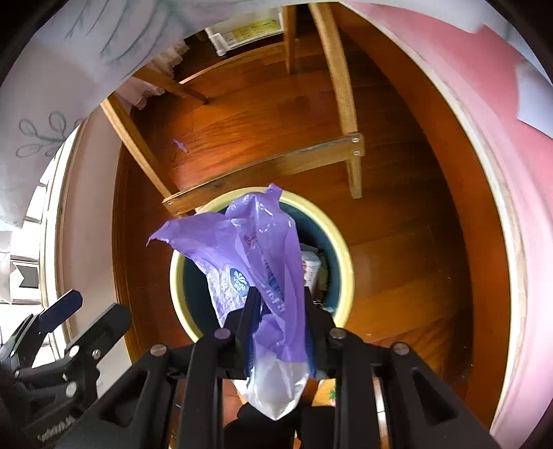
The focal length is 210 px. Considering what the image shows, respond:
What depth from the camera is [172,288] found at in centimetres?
26.3

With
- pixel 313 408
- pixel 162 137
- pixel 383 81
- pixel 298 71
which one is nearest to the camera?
pixel 313 408

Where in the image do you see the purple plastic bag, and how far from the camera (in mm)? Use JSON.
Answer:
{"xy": [242, 248], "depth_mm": 103}

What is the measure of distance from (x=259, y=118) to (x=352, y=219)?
404 millimetres

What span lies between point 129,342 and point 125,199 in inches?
20.11

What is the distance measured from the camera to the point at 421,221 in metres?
0.422

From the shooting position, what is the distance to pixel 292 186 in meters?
0.497

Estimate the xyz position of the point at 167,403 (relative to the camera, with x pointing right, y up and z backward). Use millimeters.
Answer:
(-37, -57, -48)

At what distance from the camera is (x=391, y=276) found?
42.5 cm

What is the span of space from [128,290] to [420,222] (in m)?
0.889

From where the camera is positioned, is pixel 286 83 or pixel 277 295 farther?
pixel 286 83

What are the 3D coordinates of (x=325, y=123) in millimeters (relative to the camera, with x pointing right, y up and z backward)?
(136, 325, -527)

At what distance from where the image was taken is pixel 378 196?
45.2cm

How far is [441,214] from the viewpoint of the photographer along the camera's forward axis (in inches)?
16.19

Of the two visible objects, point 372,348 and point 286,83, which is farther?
point 286,83

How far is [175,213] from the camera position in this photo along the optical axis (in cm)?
41.6

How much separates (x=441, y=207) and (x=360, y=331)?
0.371 m

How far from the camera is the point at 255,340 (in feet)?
0.290
